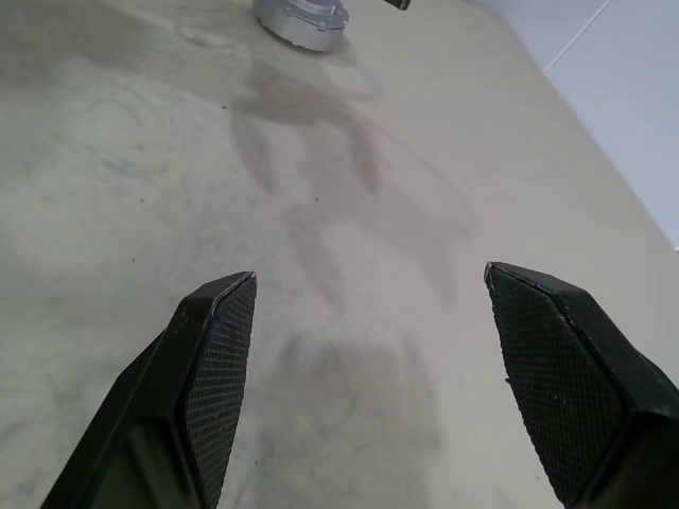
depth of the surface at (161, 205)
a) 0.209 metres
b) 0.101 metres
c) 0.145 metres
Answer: a
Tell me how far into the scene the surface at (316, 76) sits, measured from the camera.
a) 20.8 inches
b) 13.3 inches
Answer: b
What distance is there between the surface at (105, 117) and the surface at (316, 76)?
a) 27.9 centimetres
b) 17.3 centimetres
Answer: b
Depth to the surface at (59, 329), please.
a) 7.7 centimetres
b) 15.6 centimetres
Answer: b
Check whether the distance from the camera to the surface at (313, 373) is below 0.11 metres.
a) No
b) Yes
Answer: a
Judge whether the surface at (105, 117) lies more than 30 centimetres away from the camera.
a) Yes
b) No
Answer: b
